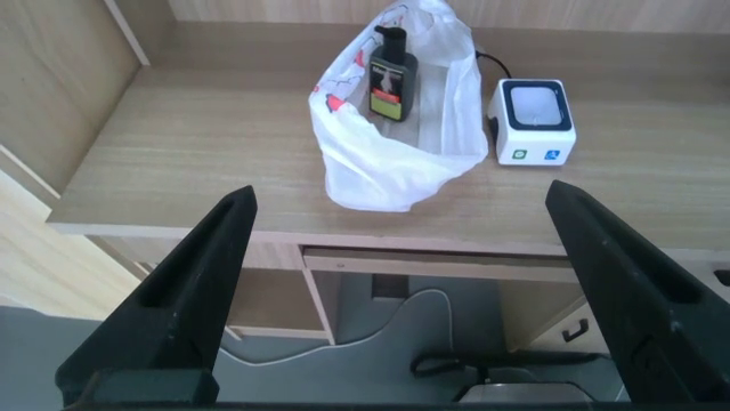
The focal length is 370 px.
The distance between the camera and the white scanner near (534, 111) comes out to 52 centimetres.
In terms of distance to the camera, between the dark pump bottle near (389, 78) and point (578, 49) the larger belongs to point (578, 49).
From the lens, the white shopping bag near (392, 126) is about 59 centimetres away.
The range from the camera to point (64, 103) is 55 centimetres.
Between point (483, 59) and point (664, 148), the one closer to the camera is point (664, 148).
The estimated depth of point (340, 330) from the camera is 113 centimetres.
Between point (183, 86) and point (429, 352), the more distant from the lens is point (429, 352).
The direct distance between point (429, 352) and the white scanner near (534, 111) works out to 78 centimetres.
